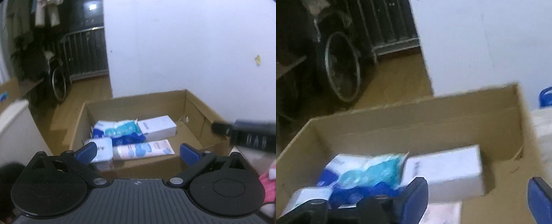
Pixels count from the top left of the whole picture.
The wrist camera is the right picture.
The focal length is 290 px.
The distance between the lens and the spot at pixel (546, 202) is 89mm.
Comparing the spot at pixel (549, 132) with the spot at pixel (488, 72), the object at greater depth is the spot at pixel (488, 72).
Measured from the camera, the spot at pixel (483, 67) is 764mm away.
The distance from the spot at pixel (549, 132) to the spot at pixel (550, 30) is 392mm.
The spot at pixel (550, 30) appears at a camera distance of 670mm.
